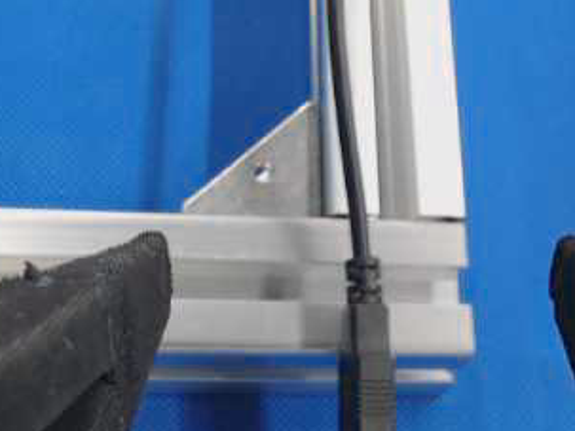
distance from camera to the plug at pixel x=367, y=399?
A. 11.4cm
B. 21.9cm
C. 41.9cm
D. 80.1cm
B. 21.9cm
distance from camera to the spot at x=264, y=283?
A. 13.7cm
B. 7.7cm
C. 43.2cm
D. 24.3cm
D. 24.3cm
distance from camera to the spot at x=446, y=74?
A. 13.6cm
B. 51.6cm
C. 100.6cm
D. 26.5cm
D. 26.5cm
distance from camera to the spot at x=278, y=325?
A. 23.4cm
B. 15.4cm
A. 23.4cm
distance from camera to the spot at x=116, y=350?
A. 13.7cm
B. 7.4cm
A. 13.7cm
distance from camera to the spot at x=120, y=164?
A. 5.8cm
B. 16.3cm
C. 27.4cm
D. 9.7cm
C. 27.4cm
